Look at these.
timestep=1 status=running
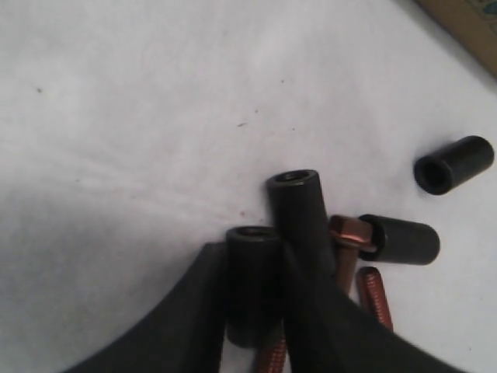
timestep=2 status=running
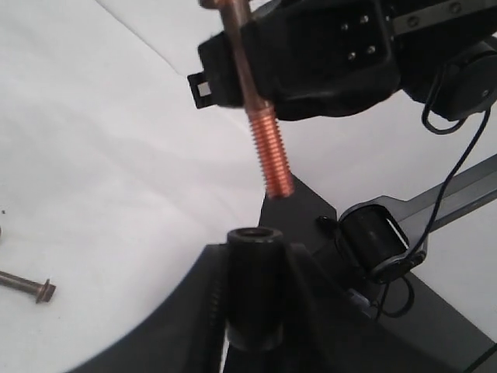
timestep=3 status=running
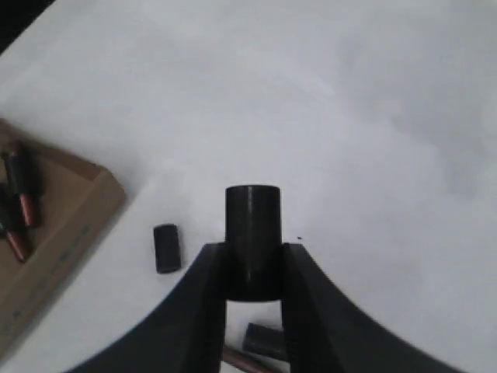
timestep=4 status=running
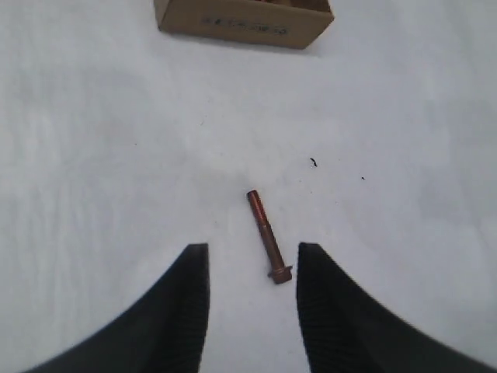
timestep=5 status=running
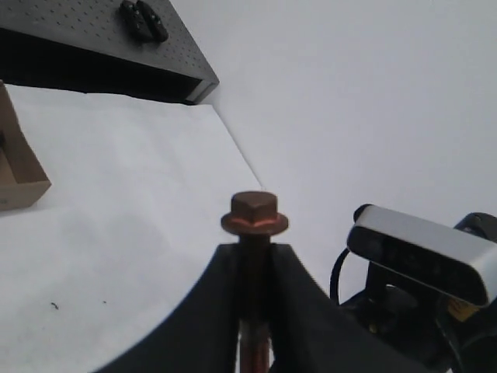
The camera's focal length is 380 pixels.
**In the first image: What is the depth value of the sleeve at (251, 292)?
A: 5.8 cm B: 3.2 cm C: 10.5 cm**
C

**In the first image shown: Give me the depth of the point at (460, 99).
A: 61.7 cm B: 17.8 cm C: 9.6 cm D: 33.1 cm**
B

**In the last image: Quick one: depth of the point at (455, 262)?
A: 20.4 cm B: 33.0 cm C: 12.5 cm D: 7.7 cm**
A

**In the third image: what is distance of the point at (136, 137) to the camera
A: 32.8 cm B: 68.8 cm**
A

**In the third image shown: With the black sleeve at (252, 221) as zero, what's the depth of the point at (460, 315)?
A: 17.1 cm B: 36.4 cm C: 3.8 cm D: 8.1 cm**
A

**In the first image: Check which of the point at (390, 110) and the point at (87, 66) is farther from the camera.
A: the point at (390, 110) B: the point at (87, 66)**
A

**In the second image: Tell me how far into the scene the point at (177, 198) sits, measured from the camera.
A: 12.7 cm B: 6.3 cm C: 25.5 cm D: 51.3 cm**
D

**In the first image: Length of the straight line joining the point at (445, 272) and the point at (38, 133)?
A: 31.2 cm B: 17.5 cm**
B

